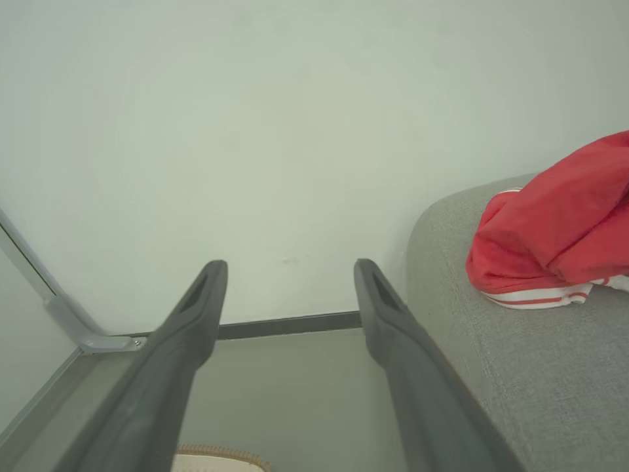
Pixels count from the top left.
1. i need the depth for the spot at pixel 5,331
Use inches.
26.1 inches.
2. Which is at a greater distance from the camera, the grey seat at 571,366 or the spot at pixel 464,301?
The spot at pixel 464,301.
3. depth of the clothing at 598,216
Use inches.
8.4 inches.
